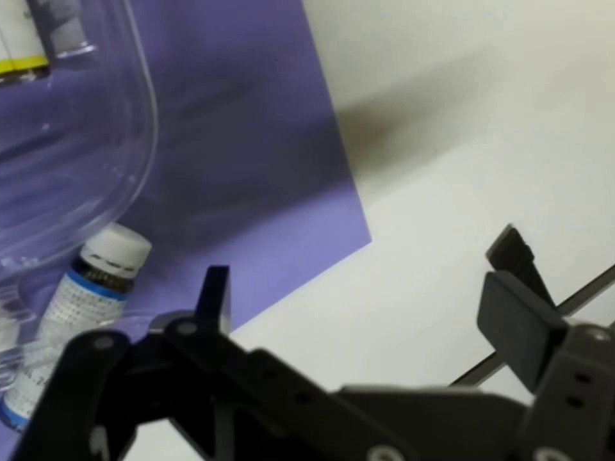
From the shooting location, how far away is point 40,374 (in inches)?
6.07

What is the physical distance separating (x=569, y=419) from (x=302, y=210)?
149mm

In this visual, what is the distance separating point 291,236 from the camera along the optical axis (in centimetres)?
22.0

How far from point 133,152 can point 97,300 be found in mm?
56

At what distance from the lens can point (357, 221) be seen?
23.8cm

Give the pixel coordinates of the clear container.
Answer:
[129,127]

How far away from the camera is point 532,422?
8.0cm

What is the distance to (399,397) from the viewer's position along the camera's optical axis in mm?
97

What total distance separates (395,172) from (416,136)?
21 mm

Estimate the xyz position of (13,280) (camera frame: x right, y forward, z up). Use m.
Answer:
(-0.105, 0.160, -0.018)

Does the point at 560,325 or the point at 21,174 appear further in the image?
the point at 21,174

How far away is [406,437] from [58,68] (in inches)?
5.93

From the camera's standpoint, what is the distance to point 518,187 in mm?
298

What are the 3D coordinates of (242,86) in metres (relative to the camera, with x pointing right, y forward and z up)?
(-0.026, 0.187, 0.058)

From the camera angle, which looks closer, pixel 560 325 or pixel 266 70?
pixel 560 325

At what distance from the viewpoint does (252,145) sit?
19.7 centimetres

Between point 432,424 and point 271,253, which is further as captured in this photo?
point 271,253

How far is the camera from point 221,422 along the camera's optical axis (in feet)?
0.314
